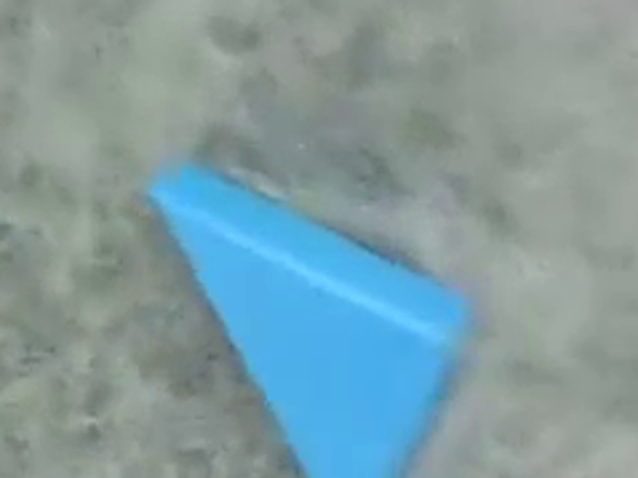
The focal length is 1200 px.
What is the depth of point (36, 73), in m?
0.12
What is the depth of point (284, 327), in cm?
12.9
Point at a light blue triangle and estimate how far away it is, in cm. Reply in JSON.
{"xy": [327, 343], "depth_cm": 12.9}
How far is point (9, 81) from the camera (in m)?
0.12
